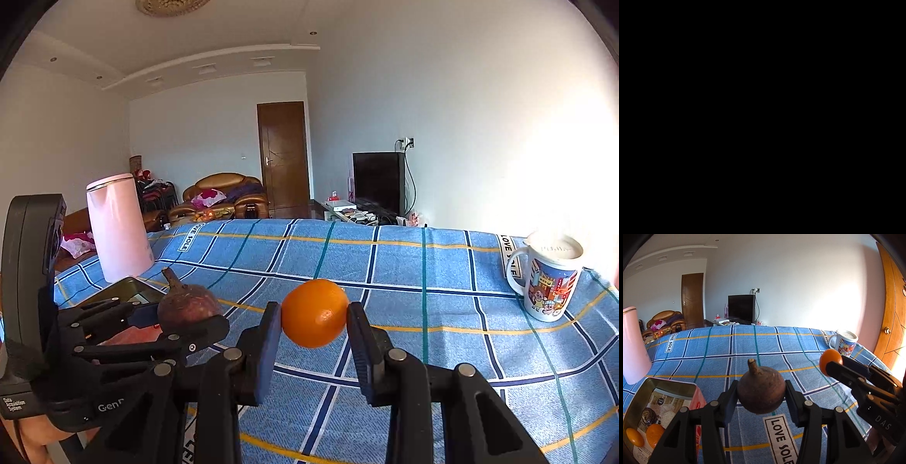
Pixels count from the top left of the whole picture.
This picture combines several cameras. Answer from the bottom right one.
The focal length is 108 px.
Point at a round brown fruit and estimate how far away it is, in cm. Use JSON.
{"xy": [760, 390], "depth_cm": 8.5}
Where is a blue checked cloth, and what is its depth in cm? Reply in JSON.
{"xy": [746, 347], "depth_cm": 32.2}
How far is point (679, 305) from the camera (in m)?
2.749
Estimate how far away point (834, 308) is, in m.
0.833
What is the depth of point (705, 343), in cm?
30.6
